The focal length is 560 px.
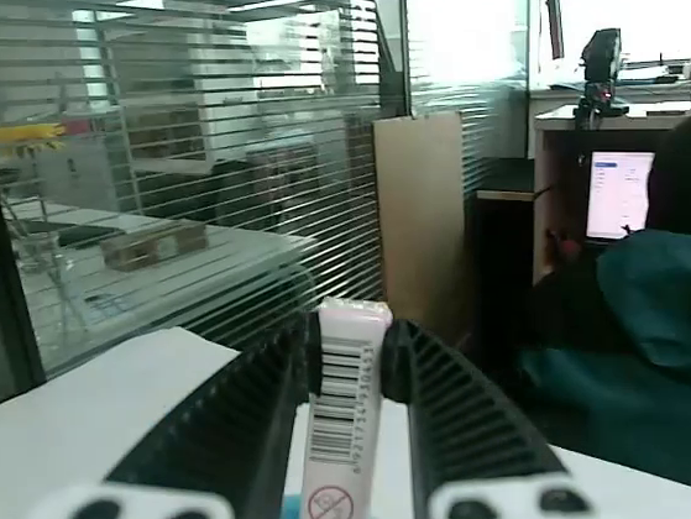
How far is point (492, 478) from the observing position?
8.3cm

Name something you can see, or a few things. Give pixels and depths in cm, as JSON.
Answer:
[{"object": "white stick", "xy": [340, 428], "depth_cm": 13.7}]

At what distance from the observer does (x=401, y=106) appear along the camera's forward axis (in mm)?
1204

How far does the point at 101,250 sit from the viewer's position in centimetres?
72.0

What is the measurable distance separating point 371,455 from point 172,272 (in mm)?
717

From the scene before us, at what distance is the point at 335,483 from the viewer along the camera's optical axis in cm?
13.9

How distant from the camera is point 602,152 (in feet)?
3.894

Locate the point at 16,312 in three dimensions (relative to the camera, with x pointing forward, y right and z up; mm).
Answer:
(619, -356, -57)

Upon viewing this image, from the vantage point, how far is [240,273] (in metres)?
0.902

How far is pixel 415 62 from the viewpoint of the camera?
4.005 feet

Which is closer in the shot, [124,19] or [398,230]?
[124,19]

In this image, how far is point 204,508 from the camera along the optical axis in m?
0.075

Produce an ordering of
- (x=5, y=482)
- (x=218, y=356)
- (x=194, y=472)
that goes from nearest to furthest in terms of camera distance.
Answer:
1. (x=194, y=472)
2. (x=5, y=482)
3. (x=218, y=356)

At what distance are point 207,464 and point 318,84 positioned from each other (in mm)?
973

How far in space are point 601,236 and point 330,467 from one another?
1240mm

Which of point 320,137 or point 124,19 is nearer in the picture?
point 124,19

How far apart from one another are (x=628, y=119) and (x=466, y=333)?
2.173ft

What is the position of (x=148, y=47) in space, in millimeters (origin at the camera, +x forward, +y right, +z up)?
(729, -256, 276)
